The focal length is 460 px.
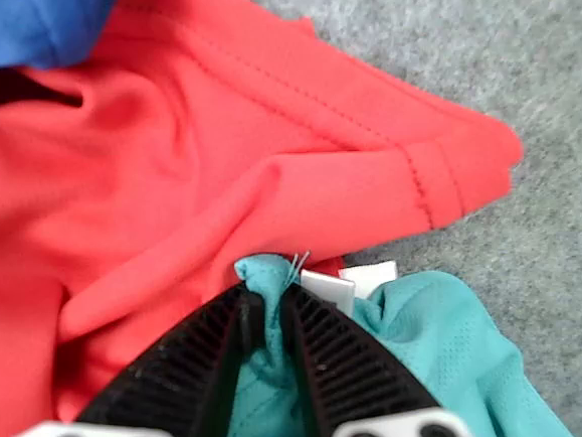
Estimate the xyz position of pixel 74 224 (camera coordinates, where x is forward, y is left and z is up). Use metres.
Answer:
(0.115, 0.054, -0.001)

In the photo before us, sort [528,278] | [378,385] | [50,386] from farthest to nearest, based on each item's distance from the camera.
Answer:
[528,278] → [50,386] → [378,385]

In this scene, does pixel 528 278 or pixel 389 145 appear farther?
pixel 528 278

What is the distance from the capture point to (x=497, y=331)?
0.124 meters

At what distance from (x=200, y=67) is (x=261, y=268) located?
2.03 inches

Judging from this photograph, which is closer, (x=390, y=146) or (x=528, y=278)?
(x=390, y=146)

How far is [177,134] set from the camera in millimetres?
114

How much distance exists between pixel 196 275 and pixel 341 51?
0.069 metres

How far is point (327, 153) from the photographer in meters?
0.114

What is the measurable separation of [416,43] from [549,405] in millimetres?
119

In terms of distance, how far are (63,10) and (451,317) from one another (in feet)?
0.365

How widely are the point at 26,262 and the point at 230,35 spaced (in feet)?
0.245

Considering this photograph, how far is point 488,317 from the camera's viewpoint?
123 mm

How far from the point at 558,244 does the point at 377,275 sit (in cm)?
5.3

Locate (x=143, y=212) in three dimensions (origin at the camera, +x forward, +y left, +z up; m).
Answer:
(0.118, 0.038, 0.001)

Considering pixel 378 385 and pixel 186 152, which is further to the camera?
pixel 186 152

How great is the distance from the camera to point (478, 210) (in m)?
0.130

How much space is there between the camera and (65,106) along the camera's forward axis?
10.5 cm

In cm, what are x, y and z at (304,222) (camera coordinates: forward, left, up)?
(11.3, -0.3, -0.1)

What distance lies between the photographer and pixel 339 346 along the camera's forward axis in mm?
99

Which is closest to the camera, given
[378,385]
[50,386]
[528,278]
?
[378,385]

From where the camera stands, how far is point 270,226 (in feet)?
0.376

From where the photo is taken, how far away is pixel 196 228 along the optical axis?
0.373ft
